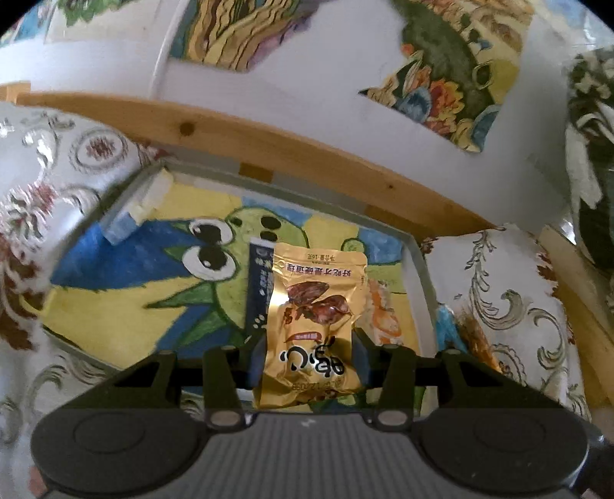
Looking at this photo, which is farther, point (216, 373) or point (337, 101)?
point (337, 101)

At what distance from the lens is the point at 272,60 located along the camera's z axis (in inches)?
12.81

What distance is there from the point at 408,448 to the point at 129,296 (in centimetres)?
24.6

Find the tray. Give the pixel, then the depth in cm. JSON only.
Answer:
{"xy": [420, 261], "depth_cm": 34.8}

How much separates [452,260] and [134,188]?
39.0 cm

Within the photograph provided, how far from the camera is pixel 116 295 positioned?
207 mm

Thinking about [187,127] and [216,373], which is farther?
[187,127]

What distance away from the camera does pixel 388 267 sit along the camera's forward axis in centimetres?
36.0

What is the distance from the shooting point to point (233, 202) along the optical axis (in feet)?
1.098

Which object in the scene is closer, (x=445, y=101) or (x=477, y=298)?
(x=477, y=298)

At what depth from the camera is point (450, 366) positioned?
84mm

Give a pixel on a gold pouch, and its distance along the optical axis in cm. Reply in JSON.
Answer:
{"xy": [315, 326], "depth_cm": 15.7}

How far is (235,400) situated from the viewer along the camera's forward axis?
0.067 meters

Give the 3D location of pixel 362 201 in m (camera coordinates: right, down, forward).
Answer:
(0.074, -0.090, 0.385)

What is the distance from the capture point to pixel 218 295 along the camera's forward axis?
252 mm

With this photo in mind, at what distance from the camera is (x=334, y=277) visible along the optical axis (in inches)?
6.90

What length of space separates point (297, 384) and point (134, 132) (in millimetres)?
368

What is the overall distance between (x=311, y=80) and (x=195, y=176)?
0.703 ft

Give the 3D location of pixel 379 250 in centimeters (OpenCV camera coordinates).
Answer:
(9.2, -2.2, 36.9)
